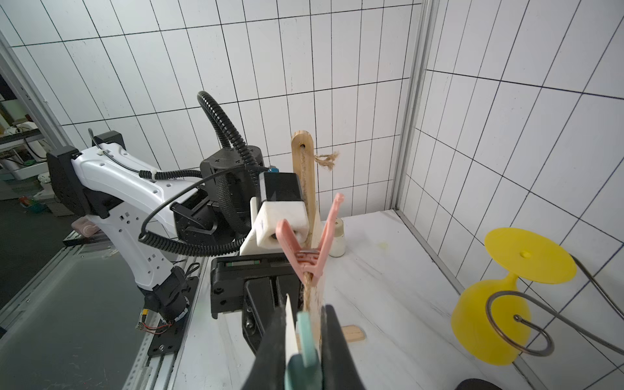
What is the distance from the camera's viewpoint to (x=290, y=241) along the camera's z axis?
0.407ft

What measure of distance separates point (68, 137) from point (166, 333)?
56.4cm

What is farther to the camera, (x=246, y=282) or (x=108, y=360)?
(x=108, y=360)

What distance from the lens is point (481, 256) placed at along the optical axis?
1.748 feet

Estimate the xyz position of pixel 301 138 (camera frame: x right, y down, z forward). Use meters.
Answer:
(-0.002, -0.061, 0.252)

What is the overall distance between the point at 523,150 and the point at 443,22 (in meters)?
0.37

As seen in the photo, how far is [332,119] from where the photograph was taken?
69.8 cm

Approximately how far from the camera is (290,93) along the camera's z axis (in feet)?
2.10

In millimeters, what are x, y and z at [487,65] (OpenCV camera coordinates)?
(388, -253, 456)

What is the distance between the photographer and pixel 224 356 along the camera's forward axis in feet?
1.64

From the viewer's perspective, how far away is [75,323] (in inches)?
23.30

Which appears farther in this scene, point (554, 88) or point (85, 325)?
point (85, 325)

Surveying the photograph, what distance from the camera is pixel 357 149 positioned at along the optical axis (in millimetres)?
767

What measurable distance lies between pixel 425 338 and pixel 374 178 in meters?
0.50

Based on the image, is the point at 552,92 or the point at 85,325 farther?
the point at 85,325

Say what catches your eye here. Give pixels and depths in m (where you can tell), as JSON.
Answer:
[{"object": "string", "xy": [308, 287]}, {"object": "pink clothespin", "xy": [310, 253], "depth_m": 0.129}, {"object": "teal clothespin", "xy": [306, 337], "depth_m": 0.078}]

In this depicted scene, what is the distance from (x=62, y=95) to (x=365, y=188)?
0.93 metres

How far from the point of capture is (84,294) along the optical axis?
66.3 centimetres
